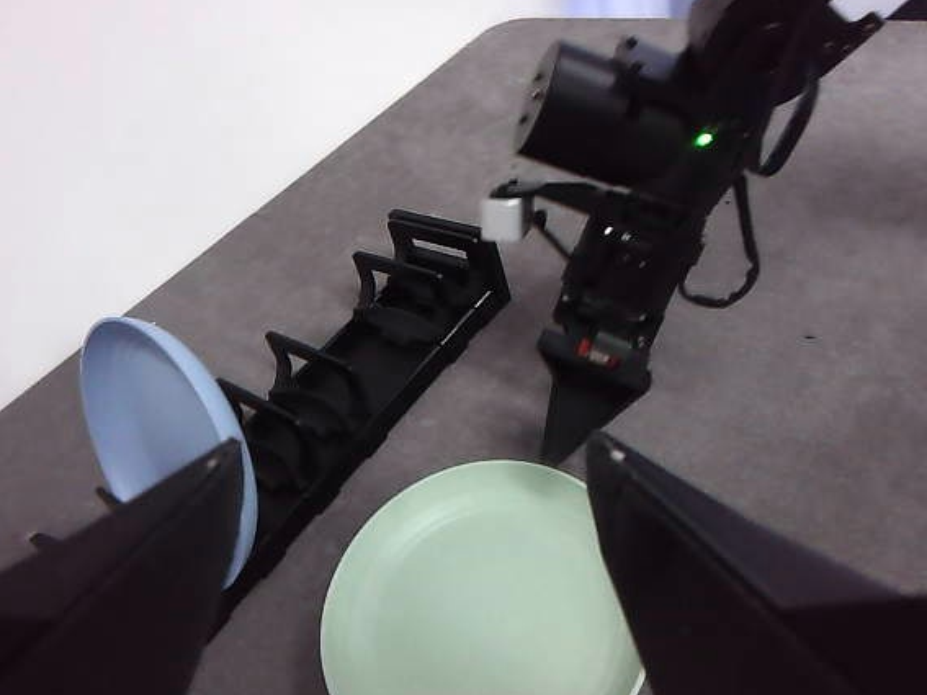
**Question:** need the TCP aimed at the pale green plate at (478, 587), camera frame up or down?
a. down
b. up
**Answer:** a

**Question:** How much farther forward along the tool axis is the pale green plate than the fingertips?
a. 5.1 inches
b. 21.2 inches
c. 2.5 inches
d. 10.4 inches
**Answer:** d

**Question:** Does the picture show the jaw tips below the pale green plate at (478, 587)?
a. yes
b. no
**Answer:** b

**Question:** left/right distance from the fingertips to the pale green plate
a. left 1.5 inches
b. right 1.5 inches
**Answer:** b

